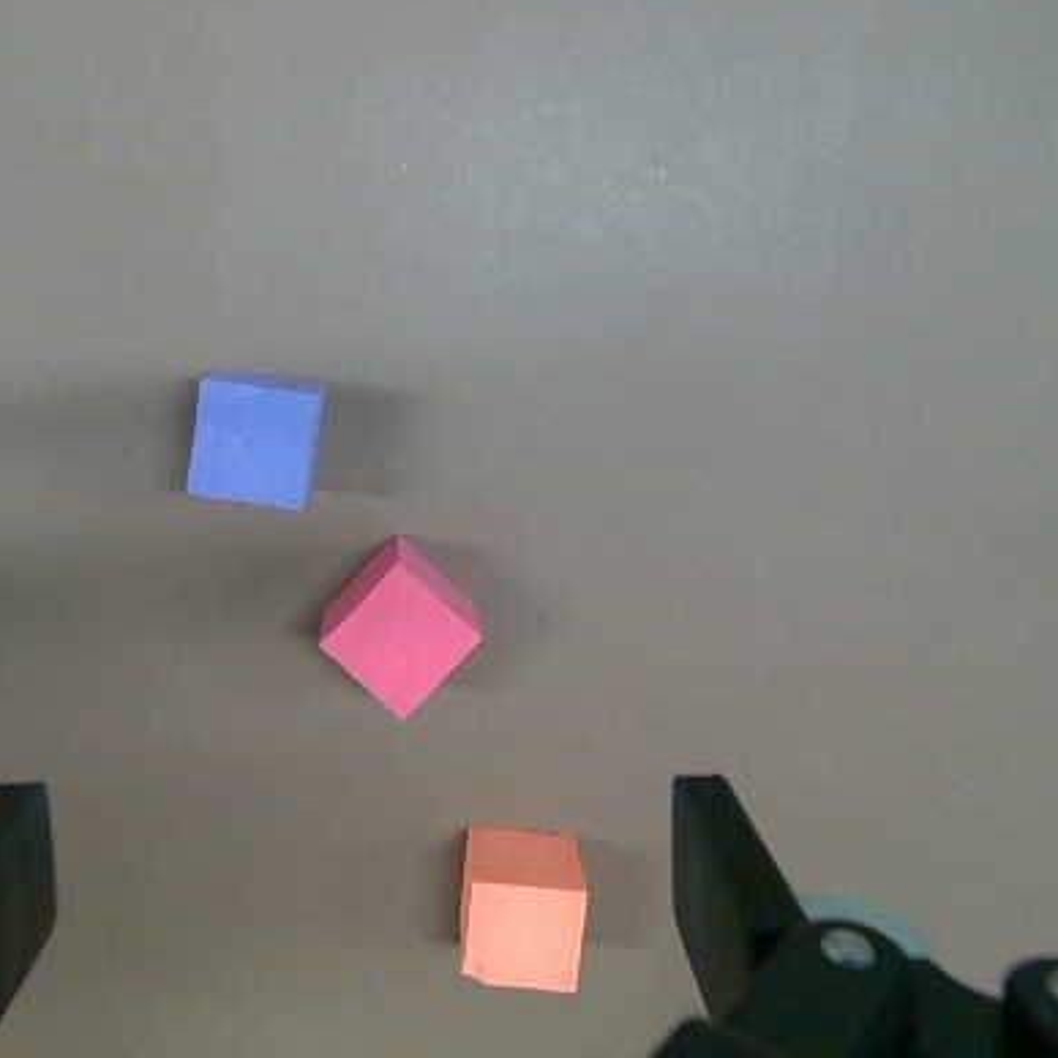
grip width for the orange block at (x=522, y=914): 6.5 cm
